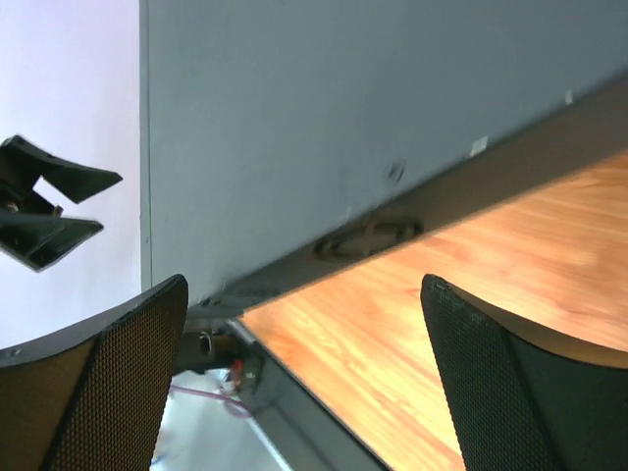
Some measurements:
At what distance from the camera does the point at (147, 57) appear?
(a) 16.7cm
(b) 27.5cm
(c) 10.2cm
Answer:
b
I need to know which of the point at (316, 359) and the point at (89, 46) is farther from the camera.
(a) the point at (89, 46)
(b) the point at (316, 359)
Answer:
a
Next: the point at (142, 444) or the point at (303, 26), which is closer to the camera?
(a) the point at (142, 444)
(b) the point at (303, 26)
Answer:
a
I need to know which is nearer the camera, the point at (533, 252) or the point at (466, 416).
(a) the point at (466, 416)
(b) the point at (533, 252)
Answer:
a
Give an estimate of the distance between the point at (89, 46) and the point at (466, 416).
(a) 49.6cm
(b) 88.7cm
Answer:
b
